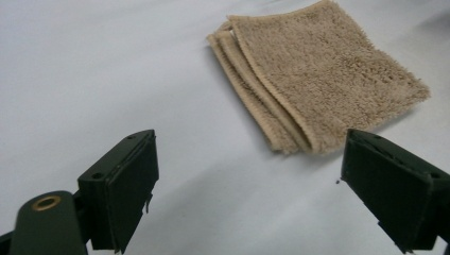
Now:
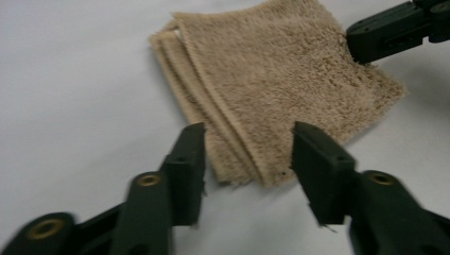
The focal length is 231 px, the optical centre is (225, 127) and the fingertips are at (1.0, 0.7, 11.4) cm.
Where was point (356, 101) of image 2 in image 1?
[388, 93]
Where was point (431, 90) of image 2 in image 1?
out of view
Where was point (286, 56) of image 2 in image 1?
[322, 55]
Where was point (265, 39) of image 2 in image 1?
[304, 39]
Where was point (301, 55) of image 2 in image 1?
[335, 55]
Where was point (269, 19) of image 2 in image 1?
[304, 24]
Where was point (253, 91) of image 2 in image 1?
[297, 81]
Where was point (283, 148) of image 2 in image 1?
[328, 123]
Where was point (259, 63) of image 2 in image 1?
[301, 57]
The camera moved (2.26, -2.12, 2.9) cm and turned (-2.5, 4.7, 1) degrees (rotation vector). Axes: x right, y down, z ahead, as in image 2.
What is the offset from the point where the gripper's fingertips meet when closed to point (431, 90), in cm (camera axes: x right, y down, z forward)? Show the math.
Same point in image 1: out of view, so can't triangulate
Depth by eye ≈ 20.3 cm
Right of the camera ≈ 18.3 cm
Down from the camera ≈ -3.3 cm
Offset = (right, down, depth) - fingertips = (18.3, -3.3, 20.3) - (1.0, 0.7, 11.4) = (17.3, -4.0, 8.9) cm
Between the fingers? no
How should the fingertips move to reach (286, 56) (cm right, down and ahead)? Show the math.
Same point in image 1: (322, 55)
Lens distortion: small, but the shift is too small to rely on once the turn is undone
Depth by eye ≈ 17.1 cm
Right of the camera = (x - centre x) * depth / focal length = (286 - 225) * 17.1 / 231 = 4.5 cm
Down from the camera = (y - centre y) * depth / focal length = (56 - 127) * 17.1 / 231 = -5.3 cm
Offset = (right, down, depth) - fingertips = (4.5, -5.3, 17.1) - (1.0, 0.7, 11.4) = (3.5, -6.0, 5.7) cm
Between the fingers? no
